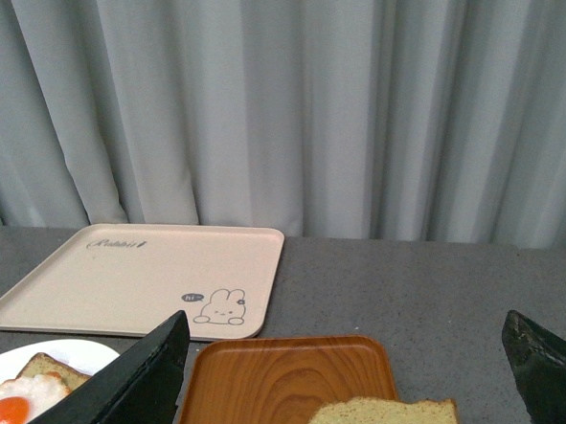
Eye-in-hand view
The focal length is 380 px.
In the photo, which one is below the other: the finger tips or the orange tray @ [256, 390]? the orange tray @ [256, 390]
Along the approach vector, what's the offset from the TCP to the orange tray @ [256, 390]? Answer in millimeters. 197 mm
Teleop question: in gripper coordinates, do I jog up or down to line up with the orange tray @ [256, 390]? down
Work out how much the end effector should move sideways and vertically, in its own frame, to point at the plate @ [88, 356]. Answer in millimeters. 254 mm left, 262 mm down
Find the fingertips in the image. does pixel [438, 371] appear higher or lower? lower
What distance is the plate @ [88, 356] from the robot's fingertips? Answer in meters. 0.428 m
